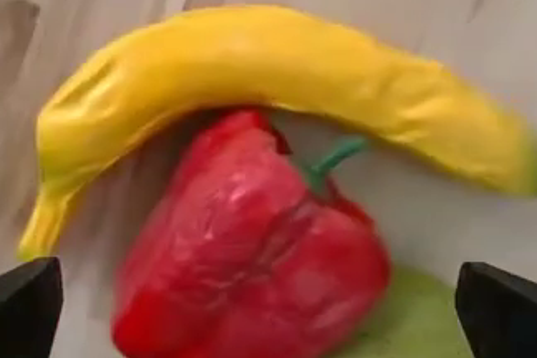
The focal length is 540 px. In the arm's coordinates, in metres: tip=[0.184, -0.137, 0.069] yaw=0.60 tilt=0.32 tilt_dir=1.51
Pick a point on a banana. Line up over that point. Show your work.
Banana: at (287, 80)
Going straight down, the gripper lands at: (232, 249)
Offset right in the picture ~ 0.021 m
Offset up in the picture ~ 0.048 m
Picture right, in the arm's axes = (cos(yaw), sin(yaw)) = (cos(0.60), sin(0.60)) = (0.825, 0.565)
Picture up, in the arm's axes = (-sin(yaw), cos(yaw)) = (-0.565, 0.825)
Move = offset right * picture right + offset up * picture up = 0.021 * (0.825, 0.565) + 0.048 * (-0.565, 0.825) = (-0.010, 0.051) m
New position = tip + move = (0.184, -0.137) + (-0.010, 0.051) = (0.174, -0.086) m
Distance to move = sqrt((-0.010)**2 + 0.051**2) = 0.052 m
Lined up to begin with (within 0.02 m)? 0.052 >= 0.02, so no
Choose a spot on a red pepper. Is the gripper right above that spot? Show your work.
Red pepper: at (244, 272)
Going straight down, the gripper lands at: (232, 249)
Offset right in the picture ~ 0.004 m
Offset up in the picture ~ -0.007 m
Picture right, in the arm's axes = (cos(yaw), sin(yaw)) = (cos(0.60), sin(0.60)) = (0.825, 0.565)
Picture up, in the arm's axes = (-sin(yaw), cos(yaw)) = (-0.565, 0.825)
Move = offset right * picture right + offset up * picture up = 0.004 * (0.825, 0.565) + (-0.007) * (-0.565, 0.825) = (0.007, -0.004) m
New position = tip + move = (0.184, -0.137) + (0.007, -0.004) = (0.191, -0.141) m
Distance to move = sqrt(0.007**2 + (-0.004)**2) = 0.008 m
Lined up (within 0.02 m)? 0.008 < 0.02, so yes
